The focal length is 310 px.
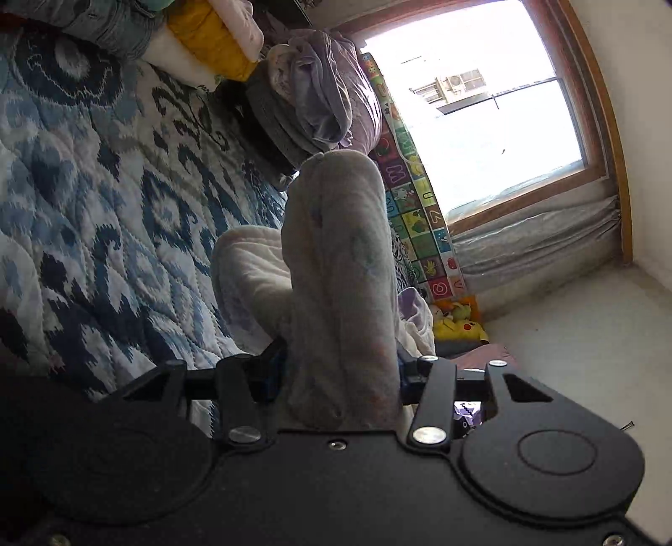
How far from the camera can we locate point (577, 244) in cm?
173.9

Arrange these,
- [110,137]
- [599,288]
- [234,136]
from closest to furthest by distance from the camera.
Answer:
[110,137]
[234,136]
[599,288]

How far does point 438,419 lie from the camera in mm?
65

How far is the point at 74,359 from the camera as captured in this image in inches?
5.41

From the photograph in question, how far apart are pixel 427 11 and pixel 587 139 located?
141.2 cm

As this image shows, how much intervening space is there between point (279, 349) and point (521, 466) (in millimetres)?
87

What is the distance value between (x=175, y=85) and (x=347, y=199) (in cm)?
40.6

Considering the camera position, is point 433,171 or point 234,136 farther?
point 433,171

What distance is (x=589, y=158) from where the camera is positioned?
5.306 feet

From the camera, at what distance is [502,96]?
1.588 metres

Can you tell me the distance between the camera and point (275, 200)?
1.814 ft

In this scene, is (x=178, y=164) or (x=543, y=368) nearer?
(x=178, y=164)

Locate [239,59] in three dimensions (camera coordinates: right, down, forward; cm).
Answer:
(-13.7, -29.5, 34.9)

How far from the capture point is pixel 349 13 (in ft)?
4.641

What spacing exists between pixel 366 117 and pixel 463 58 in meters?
0.951

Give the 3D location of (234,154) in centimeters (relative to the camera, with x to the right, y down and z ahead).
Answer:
(-16.2, -18.4, 45.1)

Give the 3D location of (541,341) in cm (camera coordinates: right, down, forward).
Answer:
(131.8, 45.4, 168.0)

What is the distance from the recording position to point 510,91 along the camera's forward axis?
5.126ft

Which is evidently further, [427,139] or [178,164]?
[427,139]

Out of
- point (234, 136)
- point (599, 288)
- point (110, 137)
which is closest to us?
point (110, 137)

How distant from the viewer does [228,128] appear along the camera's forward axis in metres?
0.459

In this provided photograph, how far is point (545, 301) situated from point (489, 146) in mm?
1188

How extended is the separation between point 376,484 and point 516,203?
2.177 m
